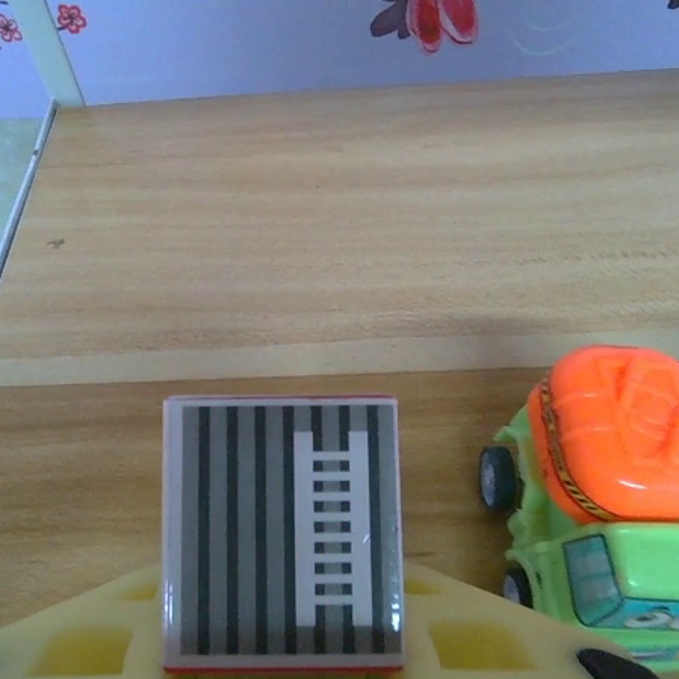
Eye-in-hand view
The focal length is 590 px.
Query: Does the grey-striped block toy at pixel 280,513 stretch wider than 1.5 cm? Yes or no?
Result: Yes.
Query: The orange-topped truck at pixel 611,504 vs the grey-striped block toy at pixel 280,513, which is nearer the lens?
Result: The grey-striped block toy.
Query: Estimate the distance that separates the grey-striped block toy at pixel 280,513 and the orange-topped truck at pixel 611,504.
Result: ~5.6 cm.
